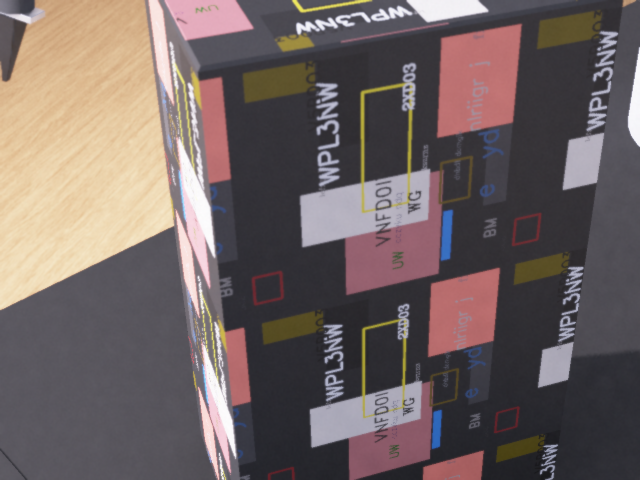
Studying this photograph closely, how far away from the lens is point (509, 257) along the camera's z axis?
10.41 inches

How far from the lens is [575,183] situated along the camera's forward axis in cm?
25.7

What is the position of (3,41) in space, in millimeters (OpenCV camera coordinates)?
(-289, -181, 1006)

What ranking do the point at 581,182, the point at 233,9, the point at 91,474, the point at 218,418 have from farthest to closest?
the point at 91,474, the point at 218,418, the point at 581,182, the point at 233,9

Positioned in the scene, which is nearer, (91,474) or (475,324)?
(475,324)

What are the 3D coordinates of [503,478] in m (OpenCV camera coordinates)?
(0.052, 0.068, 0.313)

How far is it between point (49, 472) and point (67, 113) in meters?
2.899

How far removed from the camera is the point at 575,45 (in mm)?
235

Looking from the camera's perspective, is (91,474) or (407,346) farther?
(91,474)

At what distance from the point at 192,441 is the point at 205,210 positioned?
13.1 centimetres

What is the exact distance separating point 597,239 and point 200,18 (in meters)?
0.244

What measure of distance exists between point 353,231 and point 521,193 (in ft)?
0.135

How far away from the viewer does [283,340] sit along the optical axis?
256mm

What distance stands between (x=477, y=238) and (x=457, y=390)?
0.159 ft

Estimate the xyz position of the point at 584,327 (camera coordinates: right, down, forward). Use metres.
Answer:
(0.093, 0.031, 0.386)

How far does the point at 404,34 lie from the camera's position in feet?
0.722

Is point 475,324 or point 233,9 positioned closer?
point 233,9

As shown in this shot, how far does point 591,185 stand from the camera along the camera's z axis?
0.259 metres

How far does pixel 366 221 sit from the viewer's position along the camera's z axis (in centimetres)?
24.4

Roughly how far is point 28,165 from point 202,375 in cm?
272.0

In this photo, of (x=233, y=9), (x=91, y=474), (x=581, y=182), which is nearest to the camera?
(x=233, y=9)

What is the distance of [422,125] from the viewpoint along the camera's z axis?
0.768 feet

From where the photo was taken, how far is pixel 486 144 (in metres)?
0.242
